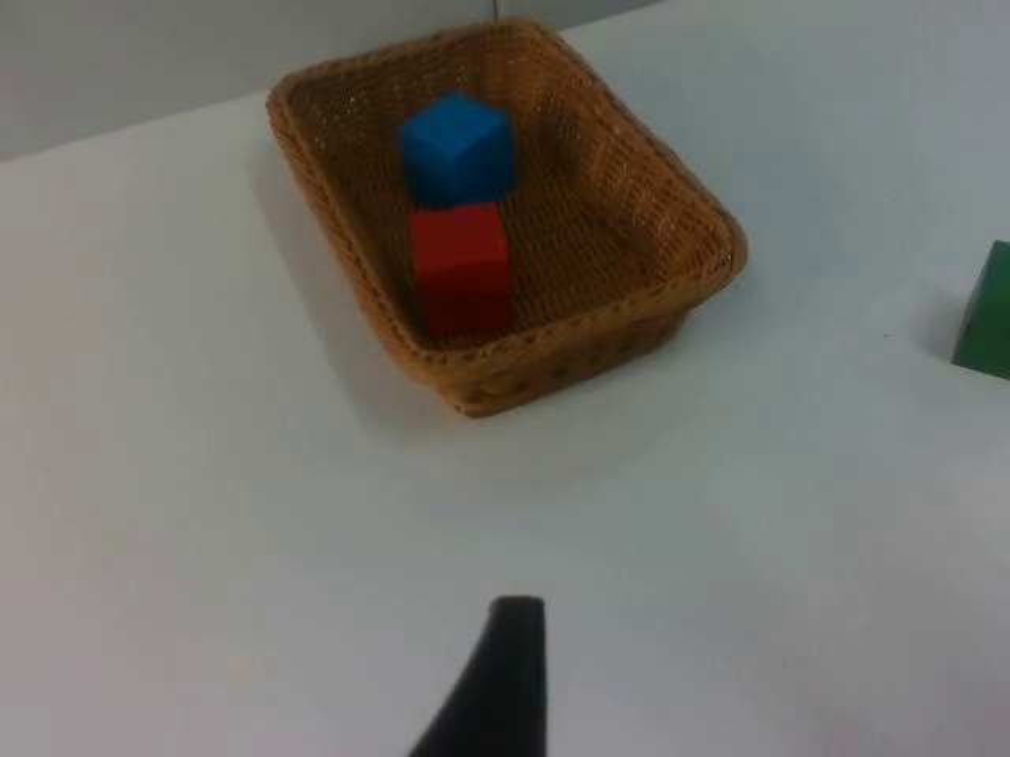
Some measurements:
Q1. Please work out how wide the red cube at [461, 251] is.
A1. I'd estimate 0.048 meters.

Q2. what length is the red cube at [461, 251]
A2. I'd say 0.068 meters.

Q3. The basket is how far from the camera?
A3. Close to 0.582 meters.

